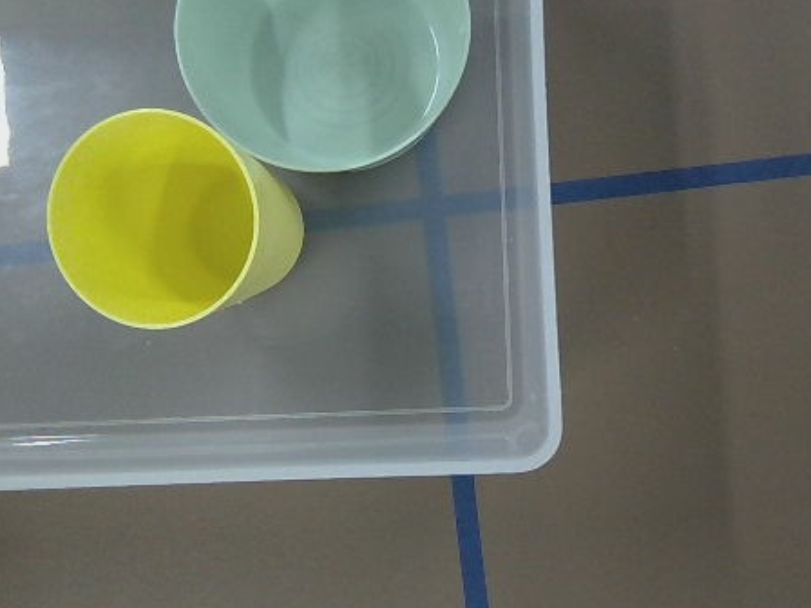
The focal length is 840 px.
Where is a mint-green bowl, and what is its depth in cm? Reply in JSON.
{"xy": [324, 47], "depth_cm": 38.3}
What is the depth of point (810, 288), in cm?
38.1
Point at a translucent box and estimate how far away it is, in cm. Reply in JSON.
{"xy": [542, 328], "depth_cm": 28.7}
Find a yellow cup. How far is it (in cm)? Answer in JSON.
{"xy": [162, 219], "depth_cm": 36.0}
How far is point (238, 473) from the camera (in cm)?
27.3
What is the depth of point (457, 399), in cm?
37.7
